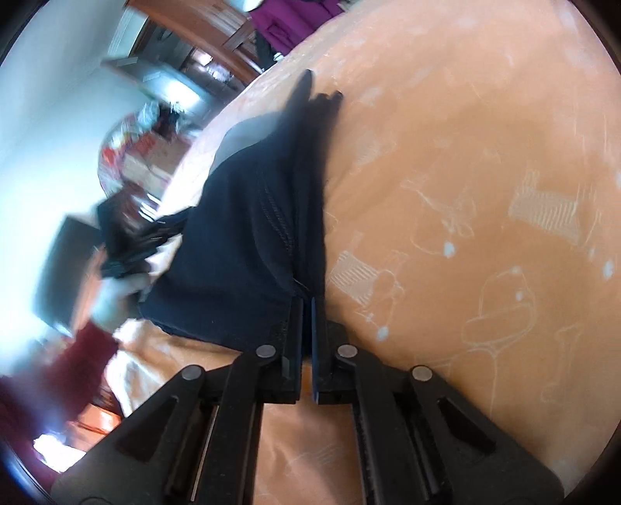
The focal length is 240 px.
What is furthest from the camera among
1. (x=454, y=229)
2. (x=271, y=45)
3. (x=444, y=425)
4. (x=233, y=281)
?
(x=271, y=45)

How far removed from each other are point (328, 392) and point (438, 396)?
0.110 ft

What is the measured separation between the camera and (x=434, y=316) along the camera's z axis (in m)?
0.081

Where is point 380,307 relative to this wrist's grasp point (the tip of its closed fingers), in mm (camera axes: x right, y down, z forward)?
(30, -11, -31)

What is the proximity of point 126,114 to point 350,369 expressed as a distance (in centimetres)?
257.7

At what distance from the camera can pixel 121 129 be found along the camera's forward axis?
1.381 metres

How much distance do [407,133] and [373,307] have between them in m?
0.110

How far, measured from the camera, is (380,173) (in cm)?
13.2

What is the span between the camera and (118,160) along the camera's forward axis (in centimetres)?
137.2

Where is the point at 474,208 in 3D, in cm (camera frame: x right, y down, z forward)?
(7.2, -1.7, 8.5)

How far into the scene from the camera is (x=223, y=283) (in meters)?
0.155

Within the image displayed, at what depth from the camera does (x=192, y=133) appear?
1782mm

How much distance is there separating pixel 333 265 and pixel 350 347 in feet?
0.179

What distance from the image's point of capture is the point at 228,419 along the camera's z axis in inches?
1.81

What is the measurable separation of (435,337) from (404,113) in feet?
0.480

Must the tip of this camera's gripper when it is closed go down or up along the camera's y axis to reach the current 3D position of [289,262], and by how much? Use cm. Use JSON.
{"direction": "up", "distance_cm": 2.8}

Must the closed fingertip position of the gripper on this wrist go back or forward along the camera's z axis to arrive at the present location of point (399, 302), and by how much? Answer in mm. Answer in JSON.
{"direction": "back", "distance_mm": 36}

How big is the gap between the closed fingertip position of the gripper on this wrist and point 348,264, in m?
0.034

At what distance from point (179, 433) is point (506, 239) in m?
0.125

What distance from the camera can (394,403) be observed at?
52mm

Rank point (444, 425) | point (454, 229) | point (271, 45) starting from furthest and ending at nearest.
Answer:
point (271, 45) > point (454, 229) > point (444, 425)

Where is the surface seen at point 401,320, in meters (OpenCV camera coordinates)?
(0.037, 0.030, 0.089)

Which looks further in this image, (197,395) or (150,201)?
(150,201)

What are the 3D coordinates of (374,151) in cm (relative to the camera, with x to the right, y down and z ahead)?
(4.2, -6.3, 14.5)

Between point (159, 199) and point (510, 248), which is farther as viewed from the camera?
point (159, 199)

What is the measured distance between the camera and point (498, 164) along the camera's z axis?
0.272ft

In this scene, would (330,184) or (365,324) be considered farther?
(330,184)
